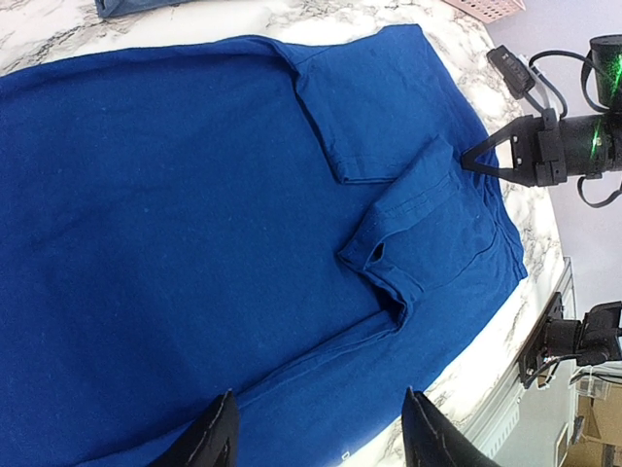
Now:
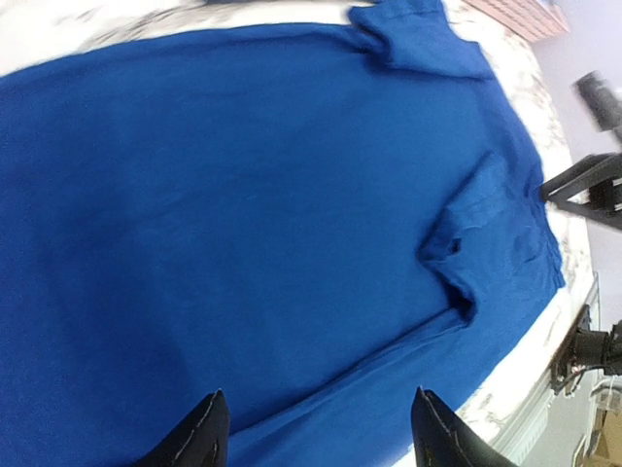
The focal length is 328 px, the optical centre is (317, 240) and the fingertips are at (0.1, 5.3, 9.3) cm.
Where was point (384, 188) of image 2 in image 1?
[294, 189]
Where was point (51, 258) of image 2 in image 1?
out of view
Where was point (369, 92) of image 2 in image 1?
[275, 90]
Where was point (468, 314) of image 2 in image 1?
[399, 318]
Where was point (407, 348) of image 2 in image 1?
[323, 357]
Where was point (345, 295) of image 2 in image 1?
[252, 303]
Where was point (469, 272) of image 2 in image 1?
[401, 272]
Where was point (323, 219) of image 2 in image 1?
[223, 226]
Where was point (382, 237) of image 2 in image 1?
[292, 242]
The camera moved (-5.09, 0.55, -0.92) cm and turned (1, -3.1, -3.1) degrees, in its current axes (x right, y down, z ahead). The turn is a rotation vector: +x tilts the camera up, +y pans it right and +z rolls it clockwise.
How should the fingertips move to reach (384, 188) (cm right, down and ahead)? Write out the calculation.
Same point in image 1: (294, 189)
Lens distortion: small
Corrected for the turn = (294, 189) rotated by (-1, 3.1, 3.1) degrees = (314, 194)
Parallax in x = 314 - 384 = -70 px
Pixels from centre = 314 - 317 = -3 px
Depth = (focal length * move right - pixels from centre * move ahead) / parallax = (328 * (-5.09) - (-3) * (-0.92)) / (-70) = (-1669.52 - 2.76) / (-70) = -1672.28 / (-70) = 23.9 cm
Right of the camera = (x - centre x) * depth / focal length = (384 - 317) * 23.9 / 328 = 4.9 cm
Down from the camera = (y - centre y) * depth / focal length = (188 - 240) * 23.9 / 328 = -3.8 cm
Offset = (right, down, depth) - fingertips = (4.9, -3.8, 23.9) - (0.1, 5.3, 9.3) = (4.8, -9.1, 14.6) cm
If I closed now, would that point be between the fingertips? no
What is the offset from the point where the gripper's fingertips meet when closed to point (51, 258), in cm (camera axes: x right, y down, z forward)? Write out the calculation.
Same point in image 1: out of view, so can't triangulate
Depth by eye ~ 13.0 cm
Right of the camera ~ -13.6 cm
Down from the camera ~ 0.9 cm
Offset = (right, down, depth) - fingertips = (-13.6, 0.9, 13.0) - (0.1, 5.3, 9.3) = (-13.7, -4.4, 3.7) cm
If I closed now, would that point be between the fingertips? no
